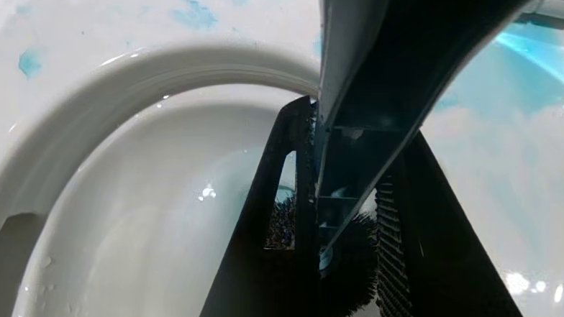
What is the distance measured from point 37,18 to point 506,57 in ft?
0.972

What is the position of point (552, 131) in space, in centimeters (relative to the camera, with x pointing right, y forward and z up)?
(14.6, 24.7, 1.5)

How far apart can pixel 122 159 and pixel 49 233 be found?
75 millimetres

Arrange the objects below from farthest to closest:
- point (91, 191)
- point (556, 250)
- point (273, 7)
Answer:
point (91, 191) > point (273, 7) > point (556, 250)

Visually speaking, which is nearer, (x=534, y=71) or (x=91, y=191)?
(x=534, y=71)

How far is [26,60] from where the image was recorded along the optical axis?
1.024 feet

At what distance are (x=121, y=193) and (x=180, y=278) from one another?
0.085m

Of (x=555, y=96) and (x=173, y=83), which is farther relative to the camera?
(x=173, y=83)

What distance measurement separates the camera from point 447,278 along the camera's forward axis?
79mm

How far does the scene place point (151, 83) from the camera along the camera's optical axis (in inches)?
12.87

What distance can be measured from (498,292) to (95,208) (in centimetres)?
35.4

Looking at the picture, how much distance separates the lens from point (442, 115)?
25.8 centimetres

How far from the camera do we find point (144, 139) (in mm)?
368

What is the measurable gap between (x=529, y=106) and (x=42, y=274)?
0.350 m

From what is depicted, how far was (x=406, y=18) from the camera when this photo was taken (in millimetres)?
57

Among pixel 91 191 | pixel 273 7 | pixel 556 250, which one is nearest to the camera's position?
pixel 556 250

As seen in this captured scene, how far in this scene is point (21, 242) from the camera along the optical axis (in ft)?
1.128

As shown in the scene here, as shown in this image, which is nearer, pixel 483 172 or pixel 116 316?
pixel 483 172

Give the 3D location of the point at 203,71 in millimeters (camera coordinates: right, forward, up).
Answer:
(-52, 318, 59)

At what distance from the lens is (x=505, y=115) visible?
25.3 centimetres

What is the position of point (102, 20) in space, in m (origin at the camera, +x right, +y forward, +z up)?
(-0.117, 0.308, 0.090)

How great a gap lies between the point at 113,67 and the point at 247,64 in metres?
0.086

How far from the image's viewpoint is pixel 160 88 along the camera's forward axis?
334mm
